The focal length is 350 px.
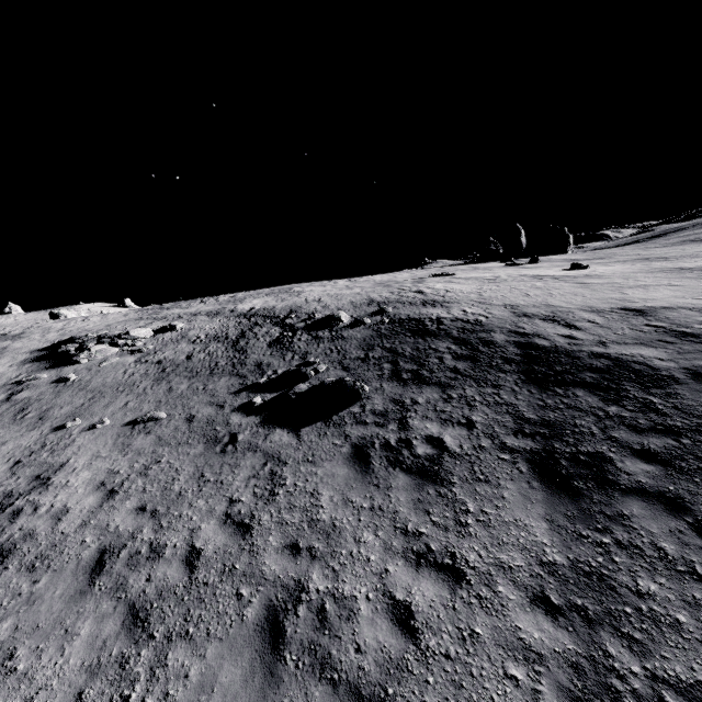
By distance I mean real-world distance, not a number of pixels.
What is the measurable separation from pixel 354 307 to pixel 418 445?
47.2ft

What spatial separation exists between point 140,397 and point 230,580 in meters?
10.1

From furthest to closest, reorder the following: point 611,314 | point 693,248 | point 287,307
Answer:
point 693,248
point 287,307
point 611,314

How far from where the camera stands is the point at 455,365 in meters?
12.6

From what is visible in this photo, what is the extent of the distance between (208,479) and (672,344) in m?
14.5

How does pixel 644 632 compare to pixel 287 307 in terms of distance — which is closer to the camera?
pixel 644 632

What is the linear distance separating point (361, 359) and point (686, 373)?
32.9 feet

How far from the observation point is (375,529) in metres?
6.64

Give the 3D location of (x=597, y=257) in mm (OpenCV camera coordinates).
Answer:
(40033, -15246, 57062)

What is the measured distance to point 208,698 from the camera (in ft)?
15.0

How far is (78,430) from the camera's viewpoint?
11945mm

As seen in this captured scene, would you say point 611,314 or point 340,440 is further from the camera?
point 611,314

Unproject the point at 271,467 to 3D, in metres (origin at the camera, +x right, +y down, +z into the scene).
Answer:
(-2.03, 2.99, 8.98)

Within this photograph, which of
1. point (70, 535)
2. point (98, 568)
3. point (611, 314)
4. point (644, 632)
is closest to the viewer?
point (644, 632)

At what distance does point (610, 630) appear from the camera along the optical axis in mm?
4480

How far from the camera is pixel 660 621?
14.6ft

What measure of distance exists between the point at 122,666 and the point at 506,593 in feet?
18.7

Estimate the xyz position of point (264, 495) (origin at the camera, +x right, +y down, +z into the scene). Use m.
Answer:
(-1.98, 3.32, 8.08)

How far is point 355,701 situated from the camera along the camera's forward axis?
14.0 ft

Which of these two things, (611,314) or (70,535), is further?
(611,314)

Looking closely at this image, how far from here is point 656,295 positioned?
653 inches

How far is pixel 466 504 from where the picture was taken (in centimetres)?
684

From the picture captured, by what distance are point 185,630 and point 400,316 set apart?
15.7 meters
